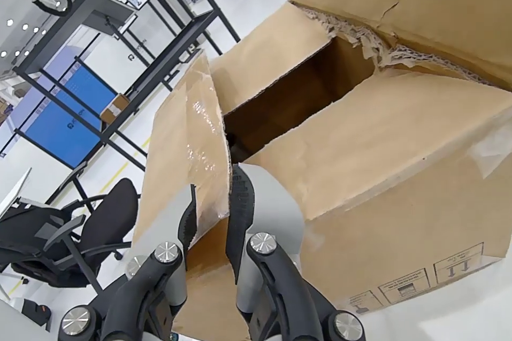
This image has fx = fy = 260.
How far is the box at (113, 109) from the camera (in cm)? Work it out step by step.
Real span ≈ 16.5 cm
Opposite edges: (103, 121), (125, 96)
Span in the image = √((125 - 103)² + (121 - 96)²) = 33 px
Depth = focal length · real span / span in the image = 260 · 16.5 / 33 = 130.0 cm
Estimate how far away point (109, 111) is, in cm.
127.0
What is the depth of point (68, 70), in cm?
352.0
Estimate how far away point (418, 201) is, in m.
0.12
